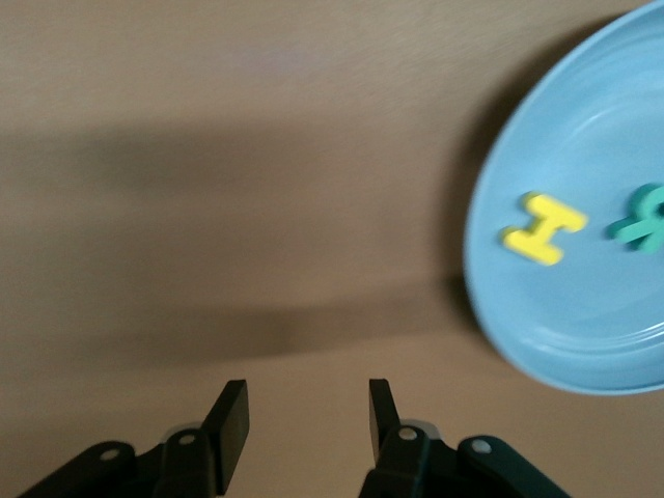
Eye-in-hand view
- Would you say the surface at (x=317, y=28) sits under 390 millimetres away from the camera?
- yes
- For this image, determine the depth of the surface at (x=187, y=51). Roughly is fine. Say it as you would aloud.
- one hundred seventy-one millimetres
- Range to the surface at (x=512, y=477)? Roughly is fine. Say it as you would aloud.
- ninety-four millimetres
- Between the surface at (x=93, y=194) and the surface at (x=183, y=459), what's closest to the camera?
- the surface at (x=183, y=459)
